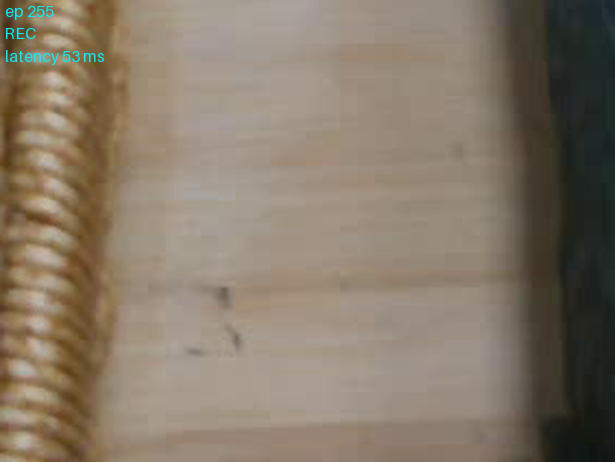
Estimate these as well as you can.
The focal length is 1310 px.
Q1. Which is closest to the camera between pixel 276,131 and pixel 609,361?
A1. Pixel 609,361.

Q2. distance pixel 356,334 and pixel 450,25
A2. 5.4 cm.

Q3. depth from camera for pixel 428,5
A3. 21.7 cm.

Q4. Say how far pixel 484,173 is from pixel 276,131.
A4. 3.5 cm.

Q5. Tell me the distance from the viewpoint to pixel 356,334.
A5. 20.2 cm.

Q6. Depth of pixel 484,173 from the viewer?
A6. 20.6 cm.

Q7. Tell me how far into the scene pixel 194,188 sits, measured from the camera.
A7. 21.5 cm.

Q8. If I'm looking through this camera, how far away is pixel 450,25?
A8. 21.5 cm.

